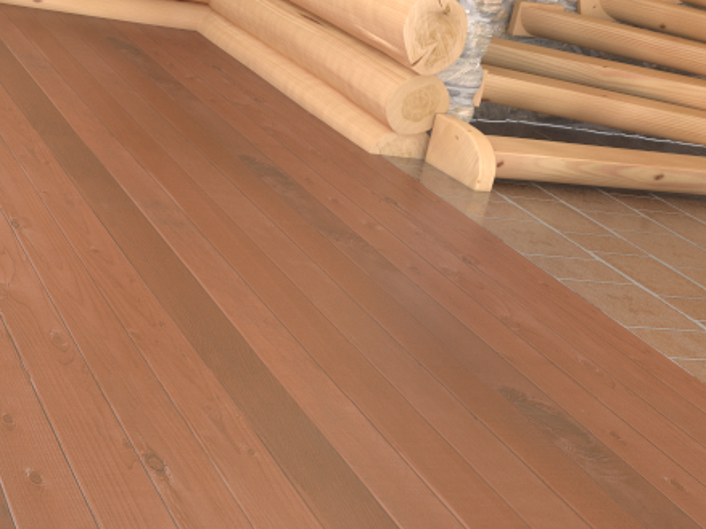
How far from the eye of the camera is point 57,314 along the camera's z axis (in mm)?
4462

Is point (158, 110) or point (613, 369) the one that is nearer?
point (613, 369)

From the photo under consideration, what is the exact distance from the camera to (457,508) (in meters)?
3.79

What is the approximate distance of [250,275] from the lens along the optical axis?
525cm

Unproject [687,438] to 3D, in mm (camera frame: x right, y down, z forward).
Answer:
(1077, 561, 4665)

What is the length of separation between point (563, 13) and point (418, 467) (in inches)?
222

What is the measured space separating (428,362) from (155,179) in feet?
6.36

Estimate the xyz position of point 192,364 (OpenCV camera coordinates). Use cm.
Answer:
(-49, 30, 432)

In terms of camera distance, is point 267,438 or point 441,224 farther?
point 441,224

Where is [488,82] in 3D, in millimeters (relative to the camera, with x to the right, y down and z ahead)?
(742, -1003, 7942)

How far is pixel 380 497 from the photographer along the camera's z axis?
3753 mm

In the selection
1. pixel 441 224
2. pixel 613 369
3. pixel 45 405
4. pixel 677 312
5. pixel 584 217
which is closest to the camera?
pixel 45 405

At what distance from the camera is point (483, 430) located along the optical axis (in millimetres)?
4344

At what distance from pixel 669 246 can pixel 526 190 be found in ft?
2.84

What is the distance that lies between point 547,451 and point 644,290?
2.10 meters

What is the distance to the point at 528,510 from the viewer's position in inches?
153

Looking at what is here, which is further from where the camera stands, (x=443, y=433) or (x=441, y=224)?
(x=441, y=224)

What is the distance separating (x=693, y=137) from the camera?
848 cm

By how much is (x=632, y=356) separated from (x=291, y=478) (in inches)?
79.2

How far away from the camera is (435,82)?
24.9ft

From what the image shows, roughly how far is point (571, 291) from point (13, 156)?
2.43 m

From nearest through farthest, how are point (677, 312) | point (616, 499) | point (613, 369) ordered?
1. point (616, 499)
2. point (613, 369)
3. point (677, 312)

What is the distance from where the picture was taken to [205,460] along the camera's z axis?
372cm
